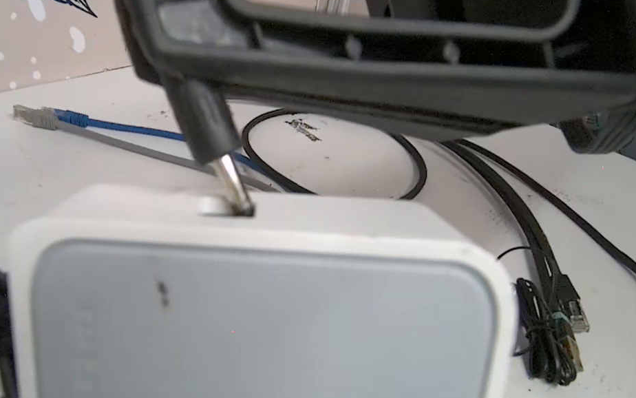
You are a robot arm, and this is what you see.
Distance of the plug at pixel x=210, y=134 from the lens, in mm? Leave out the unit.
69
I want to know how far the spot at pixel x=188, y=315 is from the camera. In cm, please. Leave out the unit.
6.2
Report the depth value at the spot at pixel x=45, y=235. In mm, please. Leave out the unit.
57
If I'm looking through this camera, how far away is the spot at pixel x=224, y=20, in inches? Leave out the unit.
2.7
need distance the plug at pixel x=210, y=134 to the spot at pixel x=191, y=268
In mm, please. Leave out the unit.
20
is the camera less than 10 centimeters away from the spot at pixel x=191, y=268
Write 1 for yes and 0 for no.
1
